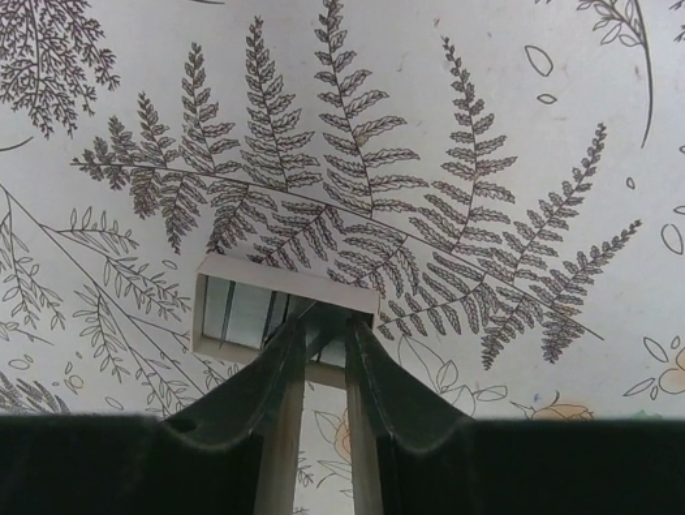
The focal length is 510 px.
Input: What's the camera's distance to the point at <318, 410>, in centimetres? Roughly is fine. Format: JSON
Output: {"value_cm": 18}
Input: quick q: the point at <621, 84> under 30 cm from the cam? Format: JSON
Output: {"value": true}
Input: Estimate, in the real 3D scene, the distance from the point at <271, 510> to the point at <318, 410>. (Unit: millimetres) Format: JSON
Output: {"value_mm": 116}
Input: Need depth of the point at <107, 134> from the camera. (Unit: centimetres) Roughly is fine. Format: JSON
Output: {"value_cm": 14}
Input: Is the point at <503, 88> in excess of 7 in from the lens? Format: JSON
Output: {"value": false}
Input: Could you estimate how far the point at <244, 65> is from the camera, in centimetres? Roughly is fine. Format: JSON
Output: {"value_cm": 13}
